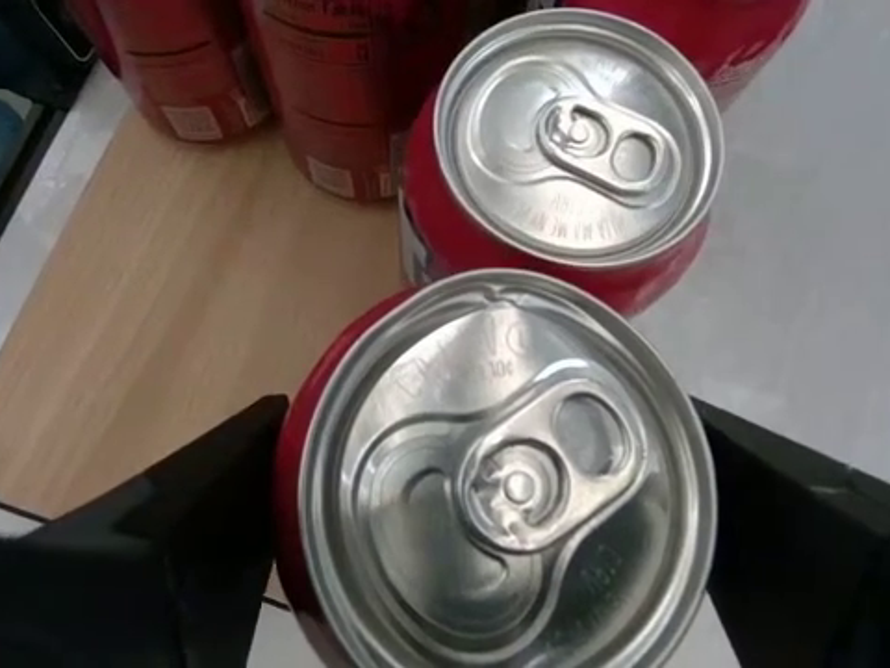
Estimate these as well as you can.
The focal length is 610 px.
Q: Is the red can at 501,485 less than 50 mm from the gripper's fingertips? (Y/N)
A: Y.
